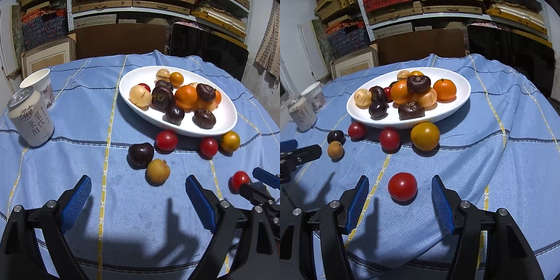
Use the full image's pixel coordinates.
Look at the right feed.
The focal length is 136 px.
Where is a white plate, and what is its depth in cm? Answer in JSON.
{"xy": [463, 90], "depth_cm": 23.1}
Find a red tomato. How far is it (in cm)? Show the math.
Pixel: (402, 186)
Opposite edges: (387, 187), (417, 187)
Size in pixels = 417 - 387 = 30 px
True size ≈ 3.0 cm
Distance = focal length · true size / size in pixels = 136 · 3.0 / 30 = 13.6 cm
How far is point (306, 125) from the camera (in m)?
0.30
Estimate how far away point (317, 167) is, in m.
0.20
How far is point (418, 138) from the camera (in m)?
0.16
